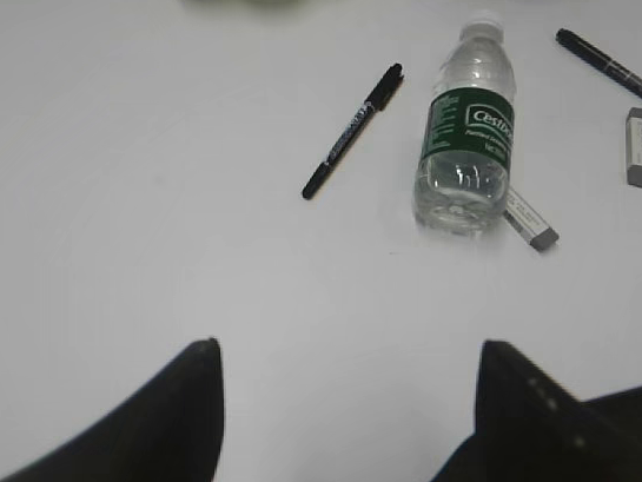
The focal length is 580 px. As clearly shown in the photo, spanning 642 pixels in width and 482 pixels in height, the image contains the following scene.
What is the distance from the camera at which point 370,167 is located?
1.374 ft

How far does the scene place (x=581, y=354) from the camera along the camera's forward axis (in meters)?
0.353

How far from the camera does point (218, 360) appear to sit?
0.116 m

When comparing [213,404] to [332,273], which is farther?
[332,273]

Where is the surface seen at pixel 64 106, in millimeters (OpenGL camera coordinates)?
(-194, 102, -445)

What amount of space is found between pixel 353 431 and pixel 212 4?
371mm

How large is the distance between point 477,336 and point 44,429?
10.08 inches

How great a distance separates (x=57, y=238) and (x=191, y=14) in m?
0.226

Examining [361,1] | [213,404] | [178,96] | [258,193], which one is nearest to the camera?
[213,404]

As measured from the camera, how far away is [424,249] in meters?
0.387

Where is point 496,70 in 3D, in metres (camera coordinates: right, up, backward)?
(0.120, 0.117, -0.392)

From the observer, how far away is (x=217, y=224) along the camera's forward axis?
0.396 metres

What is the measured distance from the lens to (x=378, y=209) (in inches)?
15.83

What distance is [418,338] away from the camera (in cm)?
35.7

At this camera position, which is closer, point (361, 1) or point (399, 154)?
point (399, 154)

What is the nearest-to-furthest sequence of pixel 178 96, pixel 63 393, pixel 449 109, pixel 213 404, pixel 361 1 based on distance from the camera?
pixel 213 404 < pixel 63 393 < pixel 449 109 < pixel 178 96 < pixel 361 1

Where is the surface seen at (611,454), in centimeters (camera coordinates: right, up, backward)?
(3.9, -2.8, -7.7)

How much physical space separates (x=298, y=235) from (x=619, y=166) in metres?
0.240

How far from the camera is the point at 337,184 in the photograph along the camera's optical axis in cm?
41.1

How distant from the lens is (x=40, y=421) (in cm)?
33.4

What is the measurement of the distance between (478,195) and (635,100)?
0.196m

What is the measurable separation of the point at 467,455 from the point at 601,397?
0.292 ft

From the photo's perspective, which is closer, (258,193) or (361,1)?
(258,193)
